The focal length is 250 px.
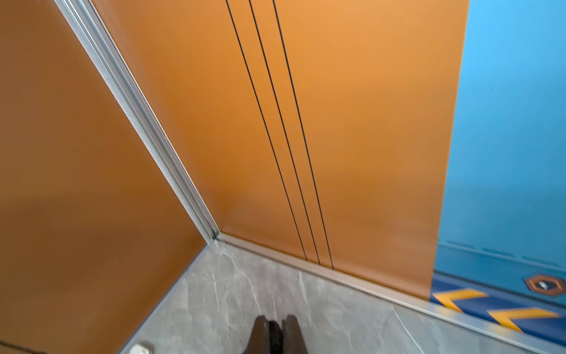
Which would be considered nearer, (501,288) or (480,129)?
(480,129)

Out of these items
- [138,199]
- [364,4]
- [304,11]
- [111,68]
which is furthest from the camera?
[138,199]

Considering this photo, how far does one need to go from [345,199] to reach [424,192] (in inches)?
5.02

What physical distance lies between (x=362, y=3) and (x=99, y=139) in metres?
0.560

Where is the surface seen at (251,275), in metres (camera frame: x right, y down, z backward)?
(-0.082, 0.236, -0.635)

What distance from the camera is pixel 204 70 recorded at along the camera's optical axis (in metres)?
0.444

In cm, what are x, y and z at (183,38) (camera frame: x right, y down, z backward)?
(-16.8, -21.6, -42.6)

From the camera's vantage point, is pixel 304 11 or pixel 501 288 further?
pixel 501 288

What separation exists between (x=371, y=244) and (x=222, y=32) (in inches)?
17.11

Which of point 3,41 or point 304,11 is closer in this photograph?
point 304,11

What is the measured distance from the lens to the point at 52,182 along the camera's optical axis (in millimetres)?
481

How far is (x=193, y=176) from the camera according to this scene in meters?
0.689

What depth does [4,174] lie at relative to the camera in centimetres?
42.7

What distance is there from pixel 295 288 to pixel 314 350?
0.132 metres

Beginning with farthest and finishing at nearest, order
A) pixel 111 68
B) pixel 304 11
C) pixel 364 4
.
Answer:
1. pixel 111 68
2. pixel 304 11
3. pixel 364 4

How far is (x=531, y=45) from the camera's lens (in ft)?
0.778

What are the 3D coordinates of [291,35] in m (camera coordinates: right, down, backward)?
(0.011, -0.172, -0.335)

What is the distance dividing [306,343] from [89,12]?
0.726 meters

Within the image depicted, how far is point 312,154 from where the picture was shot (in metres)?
0.436

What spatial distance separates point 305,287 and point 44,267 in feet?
1.762

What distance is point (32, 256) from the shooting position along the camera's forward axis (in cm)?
46.4

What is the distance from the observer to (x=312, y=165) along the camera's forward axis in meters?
0.449

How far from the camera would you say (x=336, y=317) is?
0.503 metres
